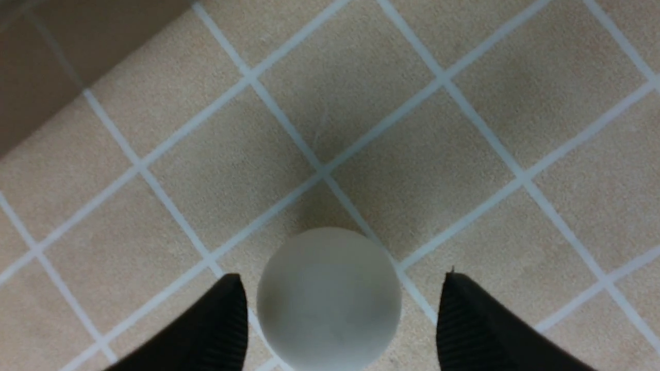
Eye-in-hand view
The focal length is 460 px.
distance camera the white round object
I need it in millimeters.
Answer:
111 mm
